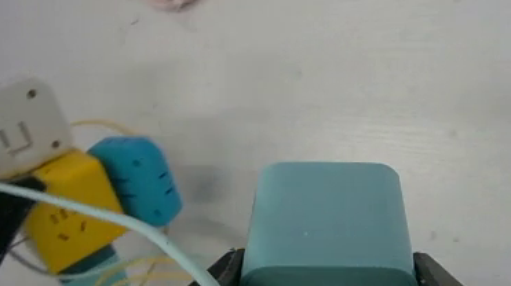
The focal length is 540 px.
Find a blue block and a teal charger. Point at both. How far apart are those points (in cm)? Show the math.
Blue block: pixel (135, 164), depth ≈ 35.4 cm
Teal charger: pixel (328, 239), depth ≈ 12.9 cm
Gap in the image plane ≈ 13.3 cm
Depth gap = 35.4 − 12.9 = 22.5 cm
Total distance = √(gap in the image plane² + depth gap²) = √(13.3² + 22.5²) = 26.1 cm
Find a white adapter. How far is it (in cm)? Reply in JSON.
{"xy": [3, 131], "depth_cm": 32.8}
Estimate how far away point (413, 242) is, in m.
0.346
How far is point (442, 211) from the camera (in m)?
0.337
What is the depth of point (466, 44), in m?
0.335
